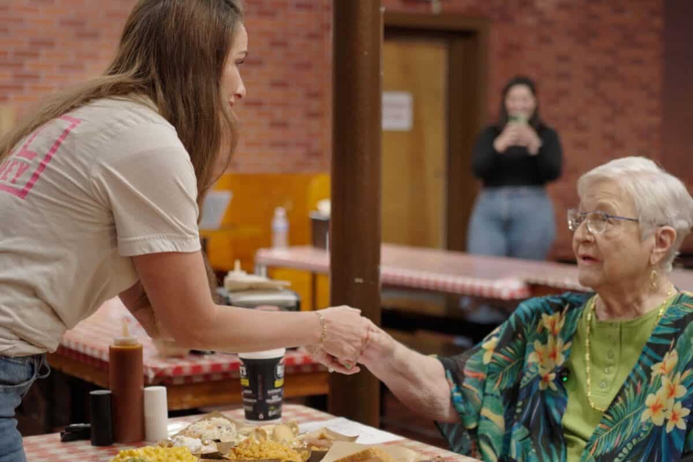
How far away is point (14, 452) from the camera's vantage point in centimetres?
167

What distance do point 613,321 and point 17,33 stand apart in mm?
5897

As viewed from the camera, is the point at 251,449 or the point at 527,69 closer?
the point at 251,449

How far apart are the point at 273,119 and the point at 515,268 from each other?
3.46 meters

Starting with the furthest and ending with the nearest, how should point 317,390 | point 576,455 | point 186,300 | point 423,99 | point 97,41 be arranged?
point 423,99 > point 97,41 > point 317,390 > point 576,455 > point 186,300

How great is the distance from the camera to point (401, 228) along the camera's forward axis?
29.4 ft

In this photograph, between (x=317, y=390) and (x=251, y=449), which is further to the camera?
(x=317, y=390)

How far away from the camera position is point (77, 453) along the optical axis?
82.4 inches

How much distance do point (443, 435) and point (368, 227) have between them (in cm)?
55

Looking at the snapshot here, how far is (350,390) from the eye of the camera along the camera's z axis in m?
2.71

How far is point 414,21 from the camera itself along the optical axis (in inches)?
338

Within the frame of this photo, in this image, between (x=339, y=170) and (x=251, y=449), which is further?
(x=339, y=170)

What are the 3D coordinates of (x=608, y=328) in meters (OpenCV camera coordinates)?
(0.61, 0.23, 2.43)

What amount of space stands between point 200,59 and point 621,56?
8.39 m

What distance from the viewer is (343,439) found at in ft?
6.88

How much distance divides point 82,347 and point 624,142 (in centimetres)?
742

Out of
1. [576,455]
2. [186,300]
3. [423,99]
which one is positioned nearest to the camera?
[186,300]

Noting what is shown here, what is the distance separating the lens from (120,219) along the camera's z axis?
5.41 ft

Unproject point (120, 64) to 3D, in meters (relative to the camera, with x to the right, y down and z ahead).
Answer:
(-0.40, -0.29, 1.83)

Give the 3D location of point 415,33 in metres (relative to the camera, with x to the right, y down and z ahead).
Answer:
(0.58, -1.66, 8.73)

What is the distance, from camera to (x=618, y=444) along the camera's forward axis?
2.27 m

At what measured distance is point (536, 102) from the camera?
20.7 feet

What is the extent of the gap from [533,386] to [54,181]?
1304 mm
